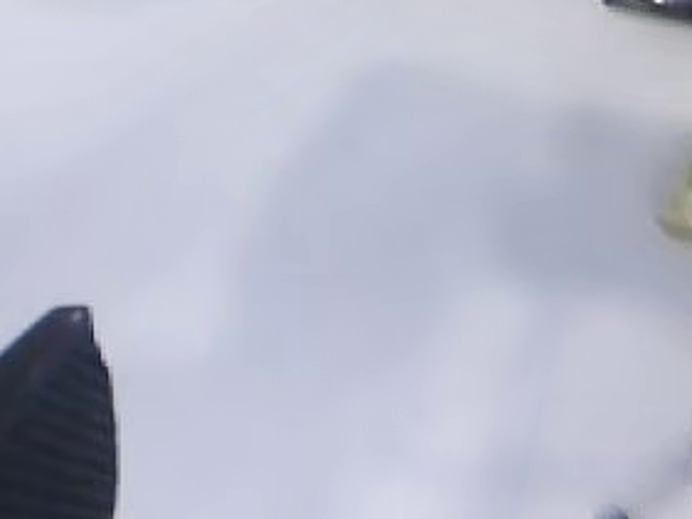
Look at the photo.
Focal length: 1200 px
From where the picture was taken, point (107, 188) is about 48.1 cm away.
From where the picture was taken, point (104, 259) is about 46.9 cm away.
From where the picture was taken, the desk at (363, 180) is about 45.2 cm away.
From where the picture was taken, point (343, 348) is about 42.9 cm away.
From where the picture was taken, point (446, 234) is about 43.5 cm away.
